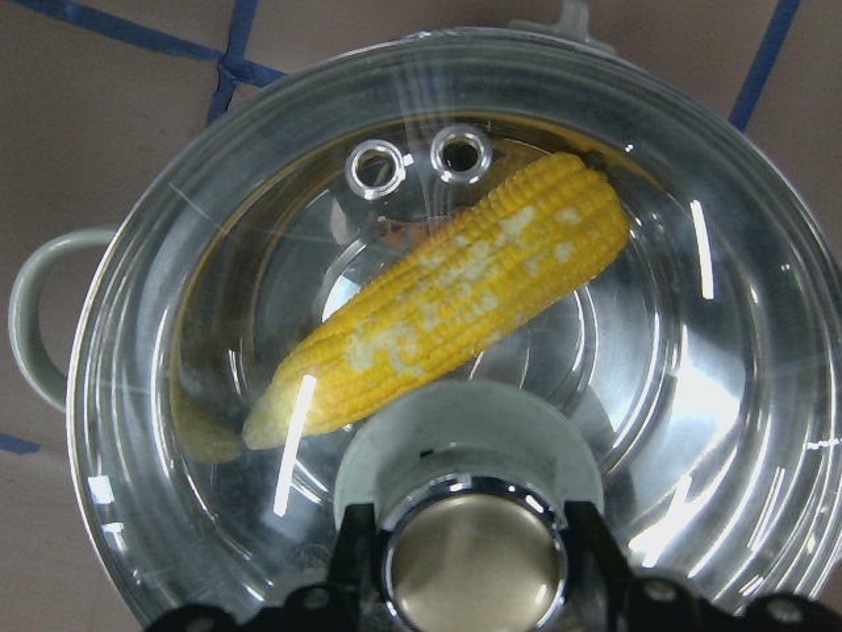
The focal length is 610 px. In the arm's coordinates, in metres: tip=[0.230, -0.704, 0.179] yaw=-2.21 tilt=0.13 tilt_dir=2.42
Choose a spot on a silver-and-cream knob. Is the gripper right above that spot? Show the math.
Silver-and-cream knob: at (474, 560)
Going straight down, the gripper lands at: (470, 540)
Offset right in the image ≈ 0.000 m
Offset up in the image ≈ 0.009 m (as if seen from straight overhead; perspective puts the point's pixel below the landing spot)
Image right, in the arm's axes = (cos(yaw), sin(yaw)) = (cos(-2.21), sin(-2.21)) = (-0.597, -0.803)
Image up, in the arm's axes = (-sin(yaw), cos(yaw)) = (0.803, -0.597)
Move = offset right * image right + offset up * image up = 0.000 * (-0.597, -0.803) + 0.009 * (0.803, -0.597) = (0.007, -0.005) m
New position = tip + move = (0.230, -0.704) + (0.007, -0.005) = (0.237, -0.709) m
Length of the move = sqrt(0.007^2 + (-0.005)^2) = 0.009 m
Lined up (within 0.02 m)? 0.009 < 0.02, so yes
